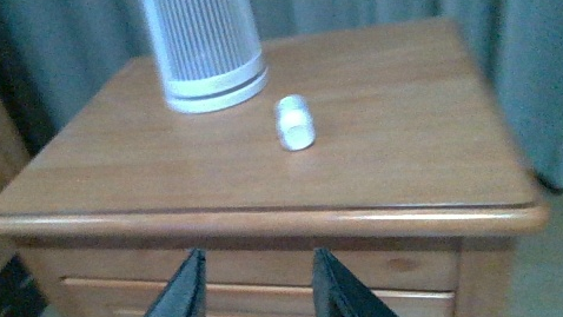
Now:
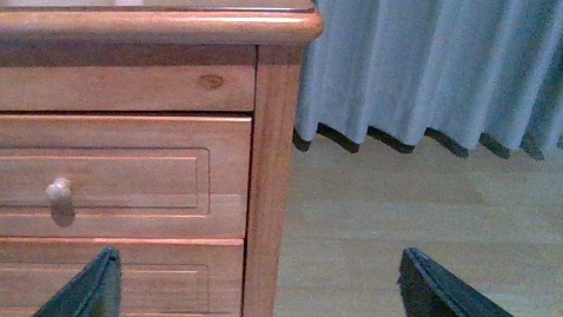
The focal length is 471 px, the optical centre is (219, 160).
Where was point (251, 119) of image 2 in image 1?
[451, 297]
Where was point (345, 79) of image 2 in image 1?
[542, 114]
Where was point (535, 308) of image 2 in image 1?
out of view
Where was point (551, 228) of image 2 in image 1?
out of view
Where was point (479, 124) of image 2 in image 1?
out of view
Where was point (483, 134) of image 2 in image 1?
out of view
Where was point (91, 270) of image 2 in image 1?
on the gripper
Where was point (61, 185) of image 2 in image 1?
out of view
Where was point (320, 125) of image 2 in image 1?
hidden
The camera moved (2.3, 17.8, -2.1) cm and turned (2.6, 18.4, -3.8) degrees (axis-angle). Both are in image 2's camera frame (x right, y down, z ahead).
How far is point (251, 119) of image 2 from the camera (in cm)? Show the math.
Match in image 1: (451, 297)
Lens distortion: small
With the camera's turn undone = (451, 297) rotated by (-2.6, -18.4, 3.8) degrees = (277, 316)
Parallax in y = 316 - 119 = 197 px
Pixels from centre = 316 - 160 = 156 px
Depth = (focal length * move down - pixels from centre * move ahead) / parallax = (471 * 17.8 - 156 * (-2.1)) / 197 = (8383.8 - (-327.6)) / 197 = 8711.4 / 197 = 44.2 cm
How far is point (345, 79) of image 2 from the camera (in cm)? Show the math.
Match in image 1: (542, 114)
Lens distortion: small
With the camera's turn undone = (542, 114) rotated by (-2.6, -18.4, 3.8) degrees = (355, 154)
Parallax in y = 154 - 79 = 75 px
Pixels from centre = 154 - 160 = -6 px
Depth = (focal length * move down - pixels from centre * move ahead) / parallax = (471 * 17.8 - (-6) * (-2.1)) / 75 = (8383.8 - 12.6) / 75 = 8371.2 / 75 = 111.6 cm
